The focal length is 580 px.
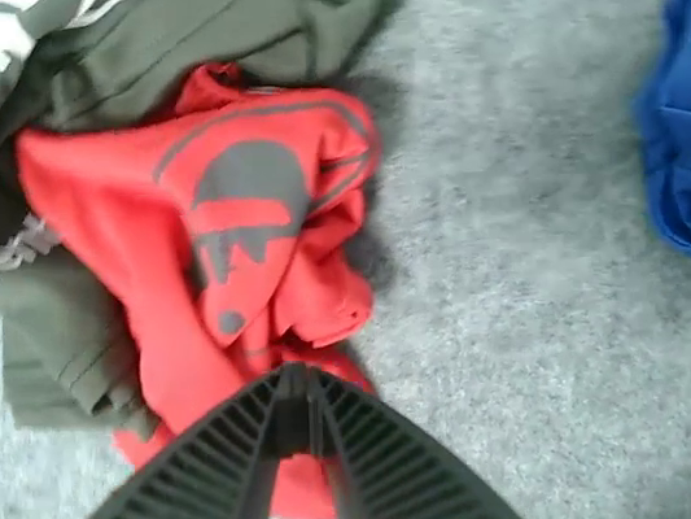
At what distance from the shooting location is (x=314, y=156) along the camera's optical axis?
0.626 ft

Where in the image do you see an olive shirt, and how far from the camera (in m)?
(188,33), 0.217 m

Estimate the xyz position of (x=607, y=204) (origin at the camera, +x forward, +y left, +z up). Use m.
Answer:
(0.227, -0.100, 0.021)

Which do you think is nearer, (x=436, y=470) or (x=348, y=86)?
(x=436, y=470)

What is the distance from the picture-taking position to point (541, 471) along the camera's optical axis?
23.6 centimetres

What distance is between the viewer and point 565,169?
0.229 m

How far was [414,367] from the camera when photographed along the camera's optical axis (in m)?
0.246

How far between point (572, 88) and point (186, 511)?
0.677 feet

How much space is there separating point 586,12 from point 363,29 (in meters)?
0.084

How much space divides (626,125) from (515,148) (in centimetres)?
4.0

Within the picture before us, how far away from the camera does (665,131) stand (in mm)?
206

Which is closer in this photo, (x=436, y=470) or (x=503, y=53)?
(x=436, y=470)

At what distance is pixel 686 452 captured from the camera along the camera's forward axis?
0.735 feet

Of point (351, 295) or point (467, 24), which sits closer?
point (351, 295)

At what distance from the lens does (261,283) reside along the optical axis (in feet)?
0.635

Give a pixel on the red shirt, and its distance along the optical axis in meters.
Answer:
[240, 226], 0.190 meters

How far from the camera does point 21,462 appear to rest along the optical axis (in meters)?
0.295

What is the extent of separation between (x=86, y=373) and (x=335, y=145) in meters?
0.125

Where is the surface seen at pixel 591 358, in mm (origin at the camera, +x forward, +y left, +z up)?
(231, -97, -39)
